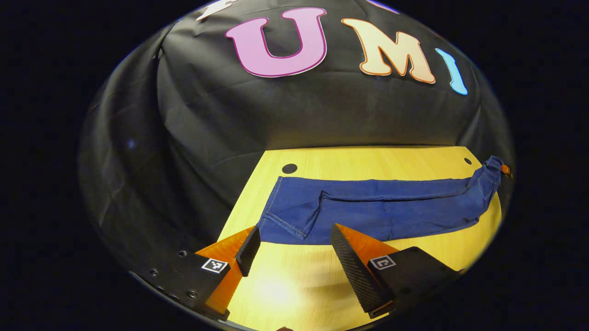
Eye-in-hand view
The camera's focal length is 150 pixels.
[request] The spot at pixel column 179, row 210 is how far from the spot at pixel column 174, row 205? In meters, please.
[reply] 0.036
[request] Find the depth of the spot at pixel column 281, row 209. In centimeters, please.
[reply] 37.5
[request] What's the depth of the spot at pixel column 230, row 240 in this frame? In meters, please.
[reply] 0.098
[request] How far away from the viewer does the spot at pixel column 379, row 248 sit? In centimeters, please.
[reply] 7.9
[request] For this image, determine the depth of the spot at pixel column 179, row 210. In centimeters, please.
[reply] 50.9
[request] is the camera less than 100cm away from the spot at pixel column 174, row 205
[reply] yes
